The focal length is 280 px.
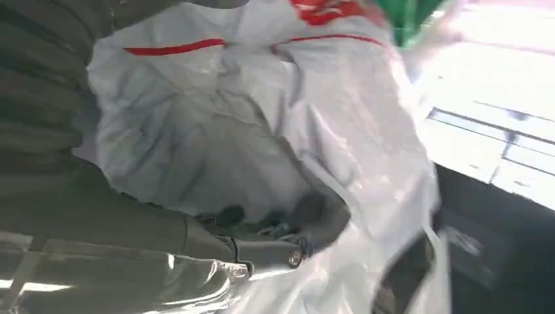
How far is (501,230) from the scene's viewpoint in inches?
9.14

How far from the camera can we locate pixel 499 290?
0.216 metres

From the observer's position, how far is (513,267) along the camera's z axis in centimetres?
21.9

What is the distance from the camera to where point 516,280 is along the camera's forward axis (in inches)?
8.46

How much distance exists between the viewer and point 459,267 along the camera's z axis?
0.232 metres
